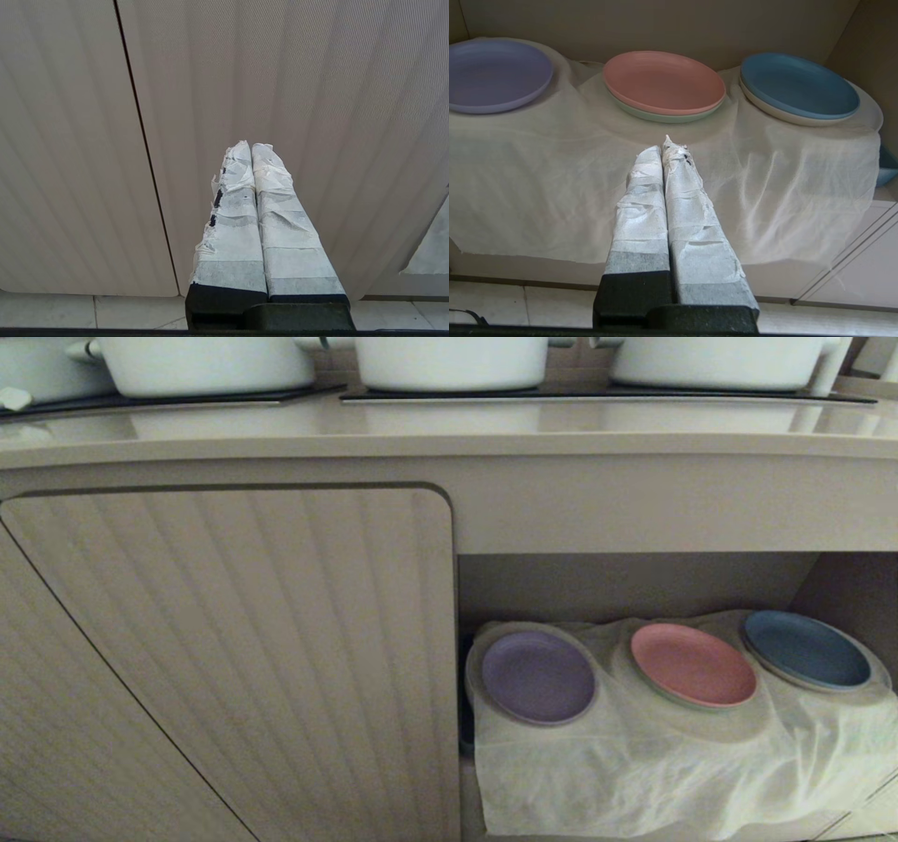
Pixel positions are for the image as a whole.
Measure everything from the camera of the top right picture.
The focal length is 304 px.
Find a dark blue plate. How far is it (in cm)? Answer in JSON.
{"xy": [798, 84], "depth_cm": 53.3}
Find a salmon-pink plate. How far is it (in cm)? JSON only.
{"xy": [664, 82], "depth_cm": 51.6}
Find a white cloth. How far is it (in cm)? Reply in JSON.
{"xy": [570, 186], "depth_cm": 43.1}
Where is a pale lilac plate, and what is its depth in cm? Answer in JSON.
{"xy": [483, 75], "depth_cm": 48.6}
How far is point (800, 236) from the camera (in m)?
0.504
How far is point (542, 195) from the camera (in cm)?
44.9
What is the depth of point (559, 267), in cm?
62.6
